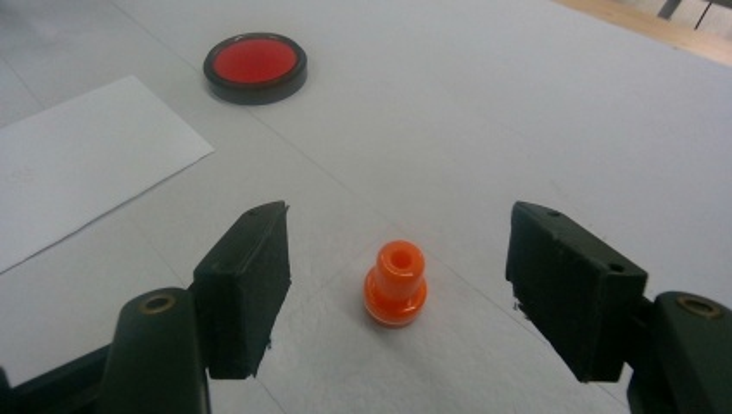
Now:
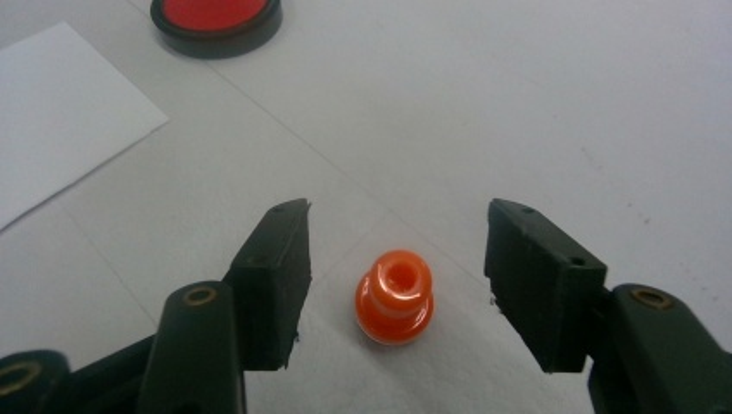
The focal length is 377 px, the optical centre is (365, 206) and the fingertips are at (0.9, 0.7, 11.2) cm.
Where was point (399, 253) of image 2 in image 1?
[398, 243]
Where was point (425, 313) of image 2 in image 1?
[420, 297]
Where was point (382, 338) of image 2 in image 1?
[386, 318]
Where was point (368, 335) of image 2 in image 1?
[375, 316]
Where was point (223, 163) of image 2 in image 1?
[257, 184]
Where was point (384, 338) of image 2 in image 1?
[387, 318]
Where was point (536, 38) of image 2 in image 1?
[514, 96]
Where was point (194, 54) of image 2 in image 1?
[235, 101]
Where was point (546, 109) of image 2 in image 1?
[522, 150]
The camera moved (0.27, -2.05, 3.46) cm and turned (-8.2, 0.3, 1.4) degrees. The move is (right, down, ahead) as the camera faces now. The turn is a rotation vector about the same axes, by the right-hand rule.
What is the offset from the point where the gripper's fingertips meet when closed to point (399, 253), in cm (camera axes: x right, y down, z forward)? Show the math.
Match in image 1: (398, 243)
Lens distortion: small
Without the rotation = (398, 243) rotated by (8.2, -0.3, -1.4) degrees = (396, 188)
Disparity in y = 188 - 253 = -65 px
Pixels from centre = 188 - 206 = -18 px
Depth = (focal length * move down - pixels from centre * move ahead) / disparity = (377 * (-2.05) - (-18) * 3.46) / (-65) = (-772.85 - (-62.28)) / (-65) = -710.57 / (-65) = 10.9 cm
Right of the camera = (x - centre x) * depth / focal length = (399 - 365) * 10.9 / 377 = 1.0 cm
Down from the camera = (y - centre y) * depth / focal length = (253 - 206) * 10.9 / 377 = 1.4 cm
Offset = (right, down, depth) - fingertips = (1.0, 1.4, 10.9) - (0.9, 0.7, 11.2) = (0.1, 0.7, -0.3) cm
Is that point where the fingertips would close? yes
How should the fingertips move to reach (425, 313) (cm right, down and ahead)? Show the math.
Match in image 1: (420, 297)
Lens distortion: small
Without the rotation = (420, 297) rotated by (8.2, -0.3, -1.4) degrees = (418, 240)
Disparity in y = 240 - 313 = -73 px
Pixels from centre = 240 - 206 = 34 px
Depth = (focal length * move down - pixels from centre * move ahead) / disparity = (377 * (-2.05) - 34 * 3.46) / (-73) = (-772.85 - 117.64) / (-73) = -890.49 / (-73) = 12.2 cm
Right of the camera = (x - centre x) * depth / focal length = (425 - 365) * 12.2 / 377 = 1.9 cm
Down from the camera = (y - centre y) * depth / focal length = (313 - 206) * 12.2 / 377 = 3.5 cm
Offset = (right, down, depth) - fingertips = (1.9, 3.5, 12.2) - (0.9, 0.7, 11.2) = (1.0, 2.8, 1.0) cm
Is that point where the fingertips would close? no
